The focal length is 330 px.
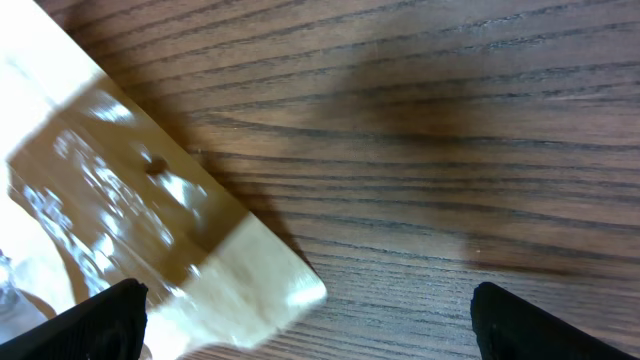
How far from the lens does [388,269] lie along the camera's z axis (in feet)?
0.384

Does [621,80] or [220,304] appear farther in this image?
[220,304]

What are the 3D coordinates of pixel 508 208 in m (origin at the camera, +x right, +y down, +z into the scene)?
(0.059, 0.009, 0.100)

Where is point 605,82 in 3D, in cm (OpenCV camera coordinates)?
(7.6, -2.5, 8.4)

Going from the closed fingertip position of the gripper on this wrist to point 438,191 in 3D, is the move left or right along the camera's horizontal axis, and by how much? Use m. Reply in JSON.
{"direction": "right", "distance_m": 0.039}

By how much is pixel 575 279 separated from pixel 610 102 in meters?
0.053

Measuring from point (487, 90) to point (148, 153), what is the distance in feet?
0.409

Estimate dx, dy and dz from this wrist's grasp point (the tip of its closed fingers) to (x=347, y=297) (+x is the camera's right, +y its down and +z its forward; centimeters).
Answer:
(1.2, 1.1, 3.0)

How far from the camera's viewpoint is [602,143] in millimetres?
88

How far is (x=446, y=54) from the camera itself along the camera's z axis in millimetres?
94

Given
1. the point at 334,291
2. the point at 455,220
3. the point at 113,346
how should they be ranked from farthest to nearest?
the point at 334,291
the point at 455,220
the point at 113,346

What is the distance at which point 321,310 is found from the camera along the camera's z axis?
131 millimetres

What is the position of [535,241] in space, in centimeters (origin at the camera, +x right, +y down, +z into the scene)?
(6.8, 2.0, 10.0)

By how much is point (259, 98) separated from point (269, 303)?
0.084 meters

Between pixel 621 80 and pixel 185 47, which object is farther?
pixel 185 47

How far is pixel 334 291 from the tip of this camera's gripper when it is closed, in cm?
3.4

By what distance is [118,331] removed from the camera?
0.082 m

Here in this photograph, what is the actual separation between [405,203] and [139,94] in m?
0.112

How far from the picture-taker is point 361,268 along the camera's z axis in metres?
0.120

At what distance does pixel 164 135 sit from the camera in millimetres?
131

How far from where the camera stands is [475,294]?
94 millimetres

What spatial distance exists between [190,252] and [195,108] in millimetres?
60

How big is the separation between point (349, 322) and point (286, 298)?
0.089 feet

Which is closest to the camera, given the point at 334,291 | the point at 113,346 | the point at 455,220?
the point at 113,346

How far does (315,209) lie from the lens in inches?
4.71

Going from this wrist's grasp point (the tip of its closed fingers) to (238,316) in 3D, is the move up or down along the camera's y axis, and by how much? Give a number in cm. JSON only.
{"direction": "down", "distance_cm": 2.6}

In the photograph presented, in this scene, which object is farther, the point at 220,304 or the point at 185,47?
the point at 220,304
